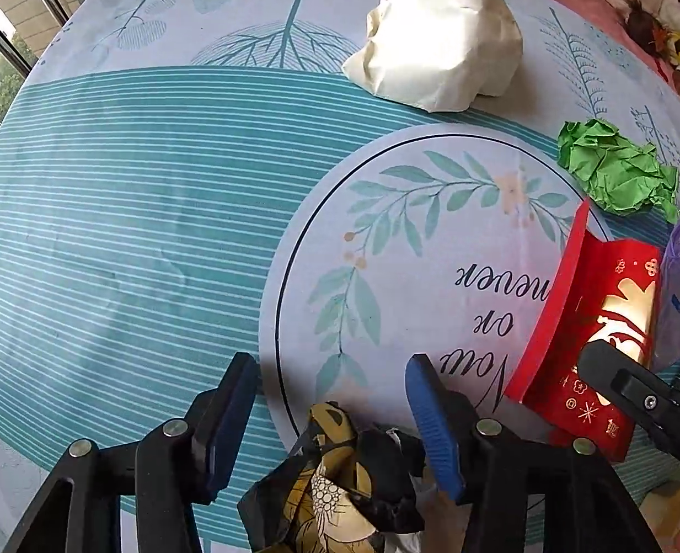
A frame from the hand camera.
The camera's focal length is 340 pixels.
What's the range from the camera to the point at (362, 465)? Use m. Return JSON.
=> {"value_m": 0.089}
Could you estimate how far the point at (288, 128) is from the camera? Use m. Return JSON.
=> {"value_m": 0.147}
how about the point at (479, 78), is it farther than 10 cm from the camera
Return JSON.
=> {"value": true}
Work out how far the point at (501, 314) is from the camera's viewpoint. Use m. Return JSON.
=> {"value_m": 0.141}
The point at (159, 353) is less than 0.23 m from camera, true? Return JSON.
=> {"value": true}
